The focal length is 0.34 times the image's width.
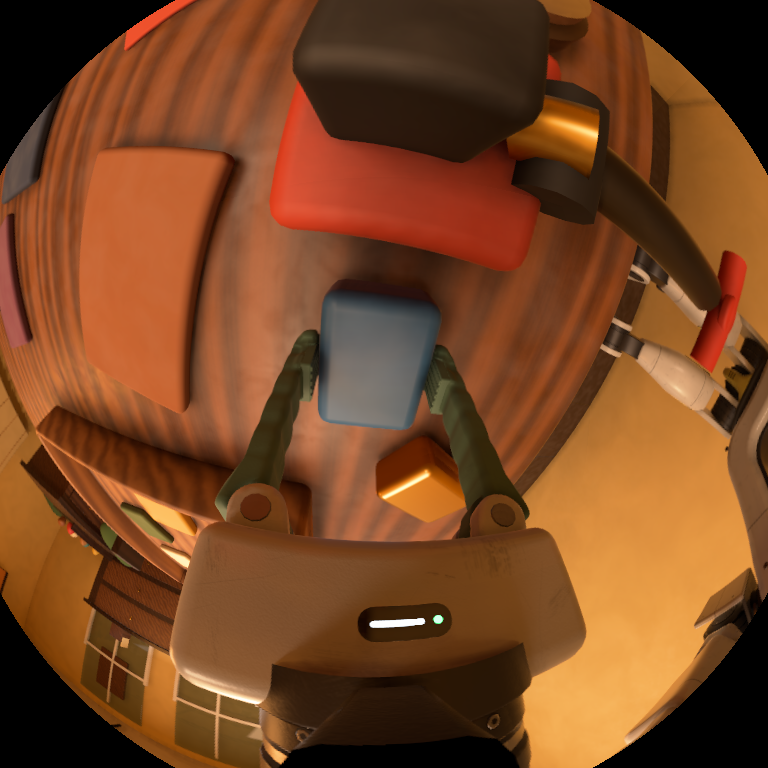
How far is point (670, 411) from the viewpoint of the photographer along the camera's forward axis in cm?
70.1

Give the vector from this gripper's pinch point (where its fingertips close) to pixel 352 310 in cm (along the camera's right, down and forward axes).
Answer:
(-1.0, -2.3, -4.1)

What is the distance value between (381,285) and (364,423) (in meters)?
0.092

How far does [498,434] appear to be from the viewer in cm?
26.5

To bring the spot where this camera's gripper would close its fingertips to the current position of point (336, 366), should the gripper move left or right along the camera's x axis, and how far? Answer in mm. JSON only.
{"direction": "left", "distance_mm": 21}

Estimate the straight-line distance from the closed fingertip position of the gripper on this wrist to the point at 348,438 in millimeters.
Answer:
112

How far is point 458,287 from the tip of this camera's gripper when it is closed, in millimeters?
83

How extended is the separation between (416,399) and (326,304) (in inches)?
3.21

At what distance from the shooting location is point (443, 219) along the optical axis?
8.8 centimetres

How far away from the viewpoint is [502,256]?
9.7 cm

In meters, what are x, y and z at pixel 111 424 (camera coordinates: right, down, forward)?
(-0.420, 0.062, 0.246)

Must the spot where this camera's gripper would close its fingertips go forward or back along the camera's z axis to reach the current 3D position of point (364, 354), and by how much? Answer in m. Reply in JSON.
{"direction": "back", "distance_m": 0.027}

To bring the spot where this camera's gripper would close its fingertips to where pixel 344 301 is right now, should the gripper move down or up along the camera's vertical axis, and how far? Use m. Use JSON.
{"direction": "up", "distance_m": 0.027}

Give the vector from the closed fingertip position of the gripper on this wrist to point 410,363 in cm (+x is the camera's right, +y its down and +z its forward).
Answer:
(2.2, 0.4, -2.3)

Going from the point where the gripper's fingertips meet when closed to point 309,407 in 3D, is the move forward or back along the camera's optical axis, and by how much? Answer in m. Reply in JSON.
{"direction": "forward", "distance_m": 0.059}

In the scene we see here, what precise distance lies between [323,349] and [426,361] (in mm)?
61

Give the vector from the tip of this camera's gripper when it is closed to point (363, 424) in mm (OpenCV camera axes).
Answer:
(-7, 44, 3)

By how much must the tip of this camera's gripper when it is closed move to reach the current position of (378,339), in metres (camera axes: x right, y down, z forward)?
(0.004, -0.008, -0.031)

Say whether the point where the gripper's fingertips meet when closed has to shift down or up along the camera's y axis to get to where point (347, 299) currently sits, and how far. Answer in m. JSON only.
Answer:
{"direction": "up", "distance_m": 0.028}

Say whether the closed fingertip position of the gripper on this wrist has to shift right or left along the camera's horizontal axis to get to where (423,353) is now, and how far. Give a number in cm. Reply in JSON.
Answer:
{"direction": "right", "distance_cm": 3.0}
